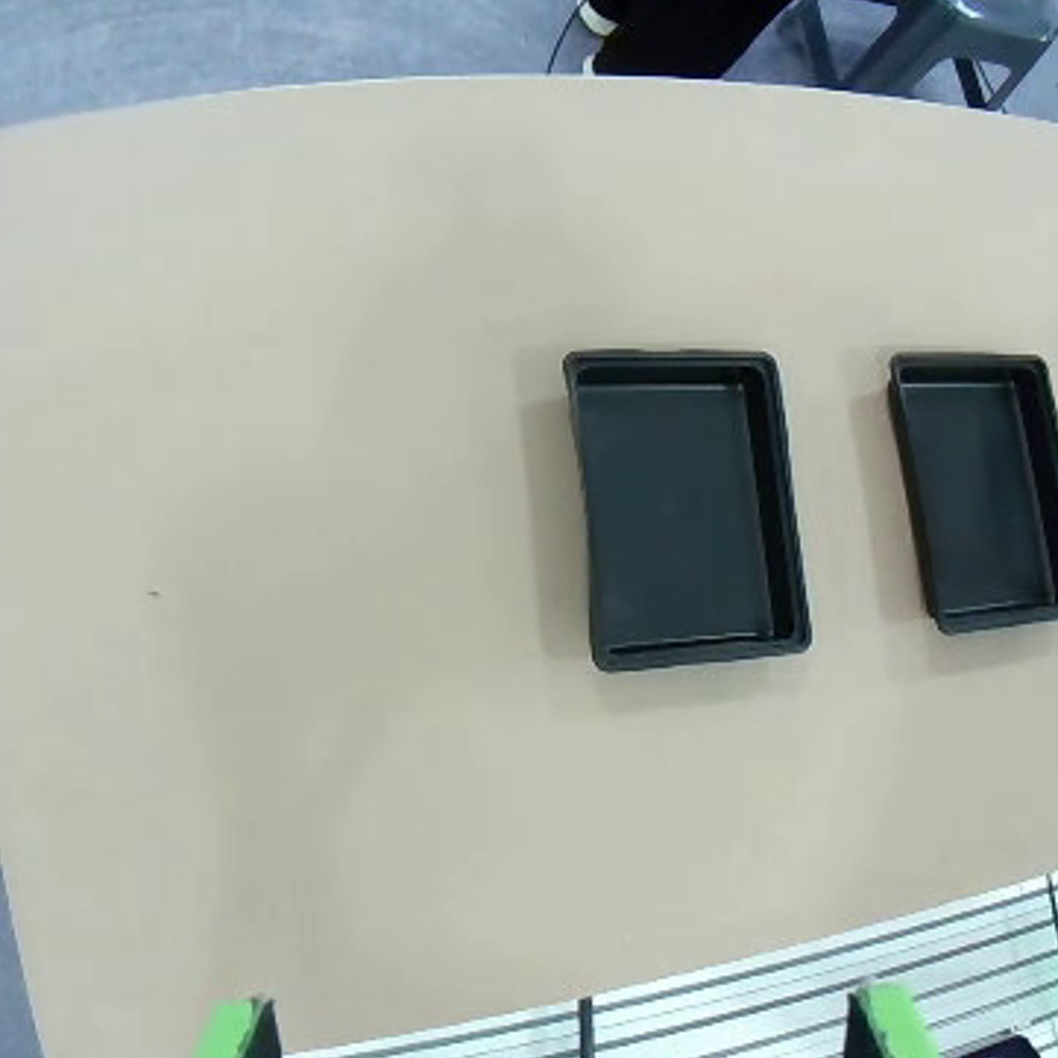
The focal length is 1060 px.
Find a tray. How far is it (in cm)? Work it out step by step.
Position in the image: (696, 567)
Endpoints: (587, 513), (788, 493)
Apparent size = sqrt((788 - 587)**2 + (513 - 493)**2) = 202 px
Real size ~ 12.6 cm
Distance = focal length * real size / apparent size = 1060 * 12.6 / 202 = 66.1 cm
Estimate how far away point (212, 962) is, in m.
0.572
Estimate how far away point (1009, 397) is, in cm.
70.8
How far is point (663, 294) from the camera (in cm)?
64.7
